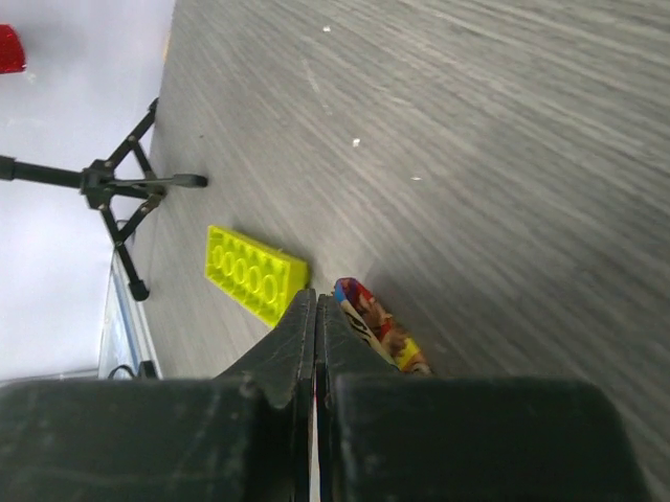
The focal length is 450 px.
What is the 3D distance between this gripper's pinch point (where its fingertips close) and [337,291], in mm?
13

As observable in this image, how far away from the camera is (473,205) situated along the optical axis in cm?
13.2

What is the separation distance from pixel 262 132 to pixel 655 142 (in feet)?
0.610

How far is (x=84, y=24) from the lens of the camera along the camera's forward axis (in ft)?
1.371

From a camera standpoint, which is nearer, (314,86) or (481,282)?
(481,282)

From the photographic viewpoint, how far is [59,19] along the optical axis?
40.5 cm

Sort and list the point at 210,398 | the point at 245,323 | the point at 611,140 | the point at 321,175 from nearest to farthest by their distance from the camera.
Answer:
the point at 210,398, the point at 611,140, the point at 321,175, the point at 245,323

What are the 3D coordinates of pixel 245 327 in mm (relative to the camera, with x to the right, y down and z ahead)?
(-51, 44, 258)

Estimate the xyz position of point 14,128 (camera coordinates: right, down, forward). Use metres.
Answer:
(-0.320, -0.122, 0.440)

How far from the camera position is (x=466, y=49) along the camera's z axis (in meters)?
0.134

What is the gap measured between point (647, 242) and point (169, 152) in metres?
0.365

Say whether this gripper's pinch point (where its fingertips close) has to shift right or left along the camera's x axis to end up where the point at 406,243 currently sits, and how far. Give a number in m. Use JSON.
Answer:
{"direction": "right", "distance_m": 0.031}

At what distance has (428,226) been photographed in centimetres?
14.6

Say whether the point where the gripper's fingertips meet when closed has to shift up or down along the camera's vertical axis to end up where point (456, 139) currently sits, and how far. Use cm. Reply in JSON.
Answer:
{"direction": "up", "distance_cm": 5.1}

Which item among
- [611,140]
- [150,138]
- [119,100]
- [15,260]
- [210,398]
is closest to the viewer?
[210,398]

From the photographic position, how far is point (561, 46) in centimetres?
11.1

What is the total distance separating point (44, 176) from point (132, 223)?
0.259 ft

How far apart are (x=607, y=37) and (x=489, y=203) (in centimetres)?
4.7

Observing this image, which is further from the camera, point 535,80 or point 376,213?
point 376,213

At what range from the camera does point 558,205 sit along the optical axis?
111 mm

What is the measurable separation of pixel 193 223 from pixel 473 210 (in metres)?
0.249

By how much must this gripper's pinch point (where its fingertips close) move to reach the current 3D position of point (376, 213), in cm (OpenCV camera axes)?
(2.2, -3.1, 1.8)

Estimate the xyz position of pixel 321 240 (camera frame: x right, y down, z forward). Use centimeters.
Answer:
(-0.6, -0.5, 19.5)

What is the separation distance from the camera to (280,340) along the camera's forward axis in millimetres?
100

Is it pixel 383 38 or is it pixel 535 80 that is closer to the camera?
pixel 535 80

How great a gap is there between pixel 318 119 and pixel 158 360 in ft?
1.014

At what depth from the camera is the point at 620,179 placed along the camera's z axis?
10.0 centimetres
